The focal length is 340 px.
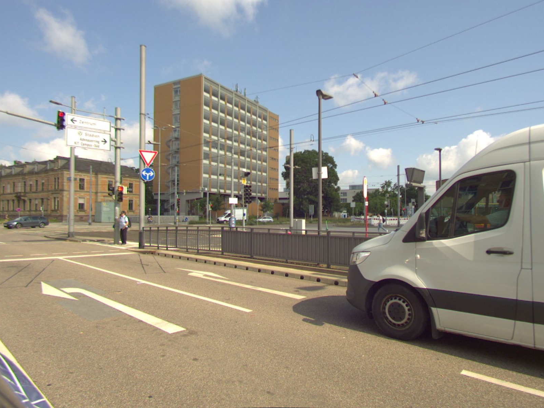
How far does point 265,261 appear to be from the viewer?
33.2 feet

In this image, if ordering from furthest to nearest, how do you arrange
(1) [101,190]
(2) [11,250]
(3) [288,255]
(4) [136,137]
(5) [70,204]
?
1. (1) [101,190]
2. (5) [70,204]
3. (4) [136,137]
4. (2) [11,250]
5. (3) [288,255]

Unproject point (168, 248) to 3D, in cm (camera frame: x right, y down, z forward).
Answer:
(-508, 213, 1676)

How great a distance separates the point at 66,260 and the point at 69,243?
8.38m

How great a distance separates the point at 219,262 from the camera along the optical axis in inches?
419

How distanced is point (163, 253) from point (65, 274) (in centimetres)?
517

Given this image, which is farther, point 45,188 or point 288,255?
point 45,188

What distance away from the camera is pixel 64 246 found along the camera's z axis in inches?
671

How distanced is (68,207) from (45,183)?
1157 cm

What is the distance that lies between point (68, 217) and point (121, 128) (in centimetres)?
6469

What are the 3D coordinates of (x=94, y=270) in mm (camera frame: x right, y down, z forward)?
(-4861, 1765, 9385)

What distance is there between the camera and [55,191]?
72134 millimetres

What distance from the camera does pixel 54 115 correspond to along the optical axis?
46.8ft

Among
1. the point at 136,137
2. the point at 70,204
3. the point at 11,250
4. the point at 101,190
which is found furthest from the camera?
the point at 101,190

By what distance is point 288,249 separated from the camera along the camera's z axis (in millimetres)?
9550

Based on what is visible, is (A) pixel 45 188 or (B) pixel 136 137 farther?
(A) pixel 45 188

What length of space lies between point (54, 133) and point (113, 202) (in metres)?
59.5

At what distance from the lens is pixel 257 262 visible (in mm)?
10175

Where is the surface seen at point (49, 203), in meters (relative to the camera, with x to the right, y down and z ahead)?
(-48.49, -0.12, 74.99)

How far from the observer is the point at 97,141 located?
50.4 ft

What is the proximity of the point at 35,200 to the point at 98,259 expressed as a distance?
80.9 metres

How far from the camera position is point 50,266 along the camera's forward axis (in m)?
10.2

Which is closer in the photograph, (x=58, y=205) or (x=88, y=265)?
(x=88, y=265)
